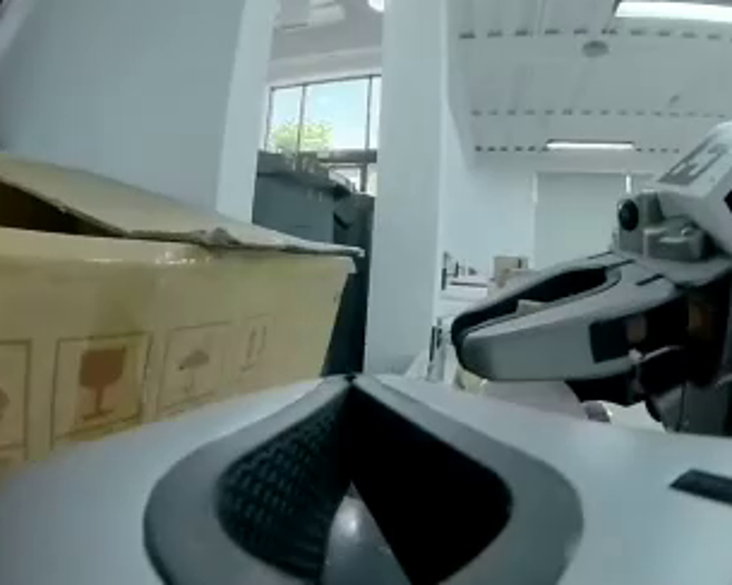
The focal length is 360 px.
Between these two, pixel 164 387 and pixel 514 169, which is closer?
pixel 164 387

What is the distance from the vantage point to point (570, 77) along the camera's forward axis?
123.96 inches

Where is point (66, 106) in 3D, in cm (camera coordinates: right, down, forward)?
(-77.3, -43.9, 66.4)

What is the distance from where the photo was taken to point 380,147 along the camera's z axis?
1312 mm

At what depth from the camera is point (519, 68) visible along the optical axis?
10.129 feet

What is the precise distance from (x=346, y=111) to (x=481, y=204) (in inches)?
117.89

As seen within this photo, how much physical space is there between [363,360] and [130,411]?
1366 mm

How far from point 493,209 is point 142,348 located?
20.798 ft

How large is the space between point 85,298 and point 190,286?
0.06 metres

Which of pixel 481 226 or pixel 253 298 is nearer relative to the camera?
pixel 253 298

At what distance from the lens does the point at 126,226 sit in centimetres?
20.5

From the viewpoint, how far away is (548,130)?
451.0cm

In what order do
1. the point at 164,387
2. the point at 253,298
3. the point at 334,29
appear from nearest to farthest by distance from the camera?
the point at 164,387, the point at 253,298, the point at 334,29

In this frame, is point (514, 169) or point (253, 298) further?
point (514, 169)

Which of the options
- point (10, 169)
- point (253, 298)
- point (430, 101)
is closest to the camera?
point (253, 298)

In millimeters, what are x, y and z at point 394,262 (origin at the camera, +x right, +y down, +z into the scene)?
(107, -109, 1343)

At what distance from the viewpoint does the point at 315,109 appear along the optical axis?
419.1 cm

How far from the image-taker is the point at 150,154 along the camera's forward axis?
0.56 m

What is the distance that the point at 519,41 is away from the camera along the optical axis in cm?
249.9

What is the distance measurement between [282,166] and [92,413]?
2.575 feet

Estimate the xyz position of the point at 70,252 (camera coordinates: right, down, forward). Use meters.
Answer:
(-0.123, -0.011, 0.124)

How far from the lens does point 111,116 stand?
598 mm

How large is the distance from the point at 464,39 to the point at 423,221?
7.988 ft
